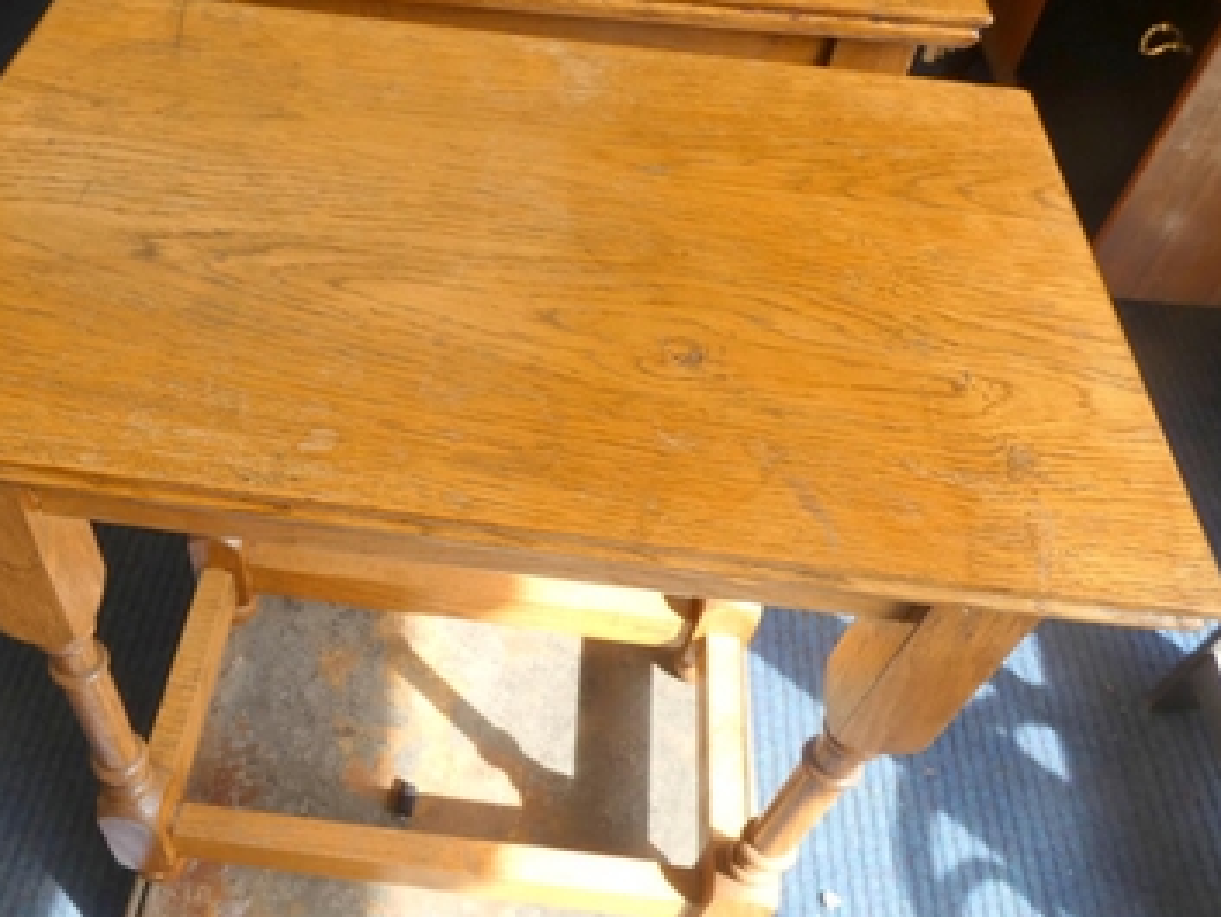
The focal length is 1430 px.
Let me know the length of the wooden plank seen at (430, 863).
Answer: 327 millimetres.
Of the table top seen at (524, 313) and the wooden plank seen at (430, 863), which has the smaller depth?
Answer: The table top.
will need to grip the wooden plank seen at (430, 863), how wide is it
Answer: 33 millimetres.
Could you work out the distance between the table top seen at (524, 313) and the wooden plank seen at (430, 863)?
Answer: 378 millimetres.
